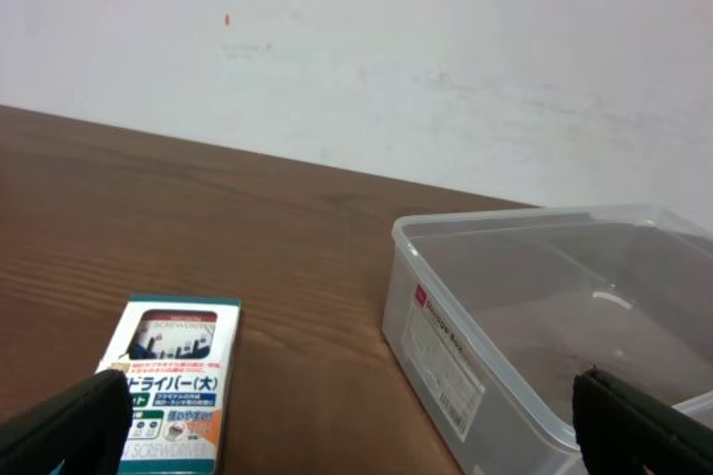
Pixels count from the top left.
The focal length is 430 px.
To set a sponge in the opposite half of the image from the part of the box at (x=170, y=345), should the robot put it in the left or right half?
Right.
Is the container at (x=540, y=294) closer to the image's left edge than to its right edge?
No.
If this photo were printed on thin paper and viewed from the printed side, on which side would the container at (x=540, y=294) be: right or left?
Right.
